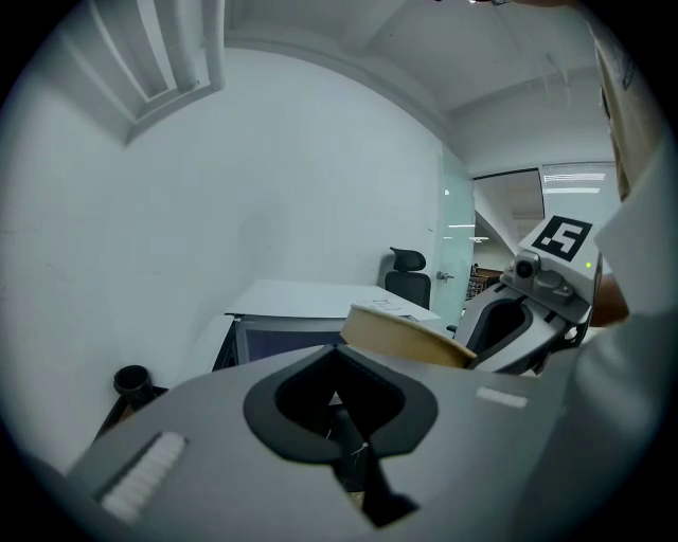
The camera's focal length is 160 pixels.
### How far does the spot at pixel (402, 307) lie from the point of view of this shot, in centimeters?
35.7 cm.

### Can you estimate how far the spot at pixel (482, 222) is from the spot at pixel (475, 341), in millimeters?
3817 mm or so.

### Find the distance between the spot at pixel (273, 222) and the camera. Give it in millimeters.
772 mm or so.

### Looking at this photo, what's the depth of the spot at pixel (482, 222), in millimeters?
About 2503 mm.

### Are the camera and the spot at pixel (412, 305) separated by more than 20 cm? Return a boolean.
True

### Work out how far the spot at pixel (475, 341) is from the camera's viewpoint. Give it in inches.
It's 4.6 in away.

